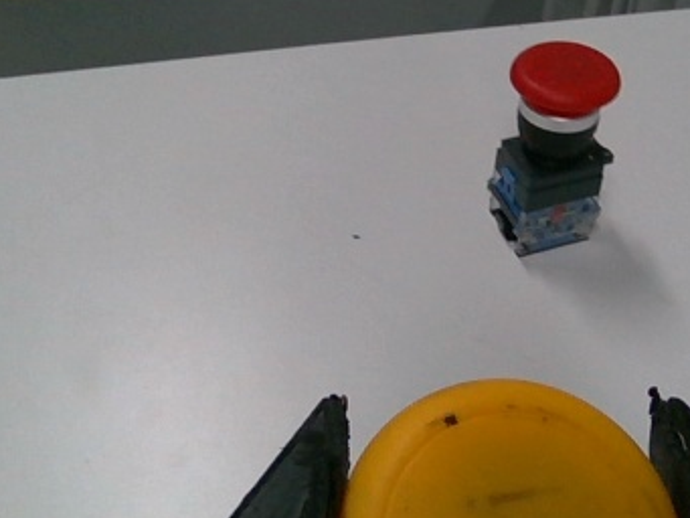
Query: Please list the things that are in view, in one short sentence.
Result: In view are a red push button, a round yellow-orange object, two dark gripper fingers and a pale surface.
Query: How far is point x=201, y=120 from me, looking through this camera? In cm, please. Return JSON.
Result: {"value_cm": 37.7}
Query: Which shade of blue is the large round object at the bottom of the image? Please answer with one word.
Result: Yellow-orange.
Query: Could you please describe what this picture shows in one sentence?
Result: A red mushroom-shaped push button stands on a pale surface, while a round yellow-orange object sits between dark gripper fingers at the bottom edge.
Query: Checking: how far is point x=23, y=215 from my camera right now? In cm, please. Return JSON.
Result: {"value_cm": 33.8}
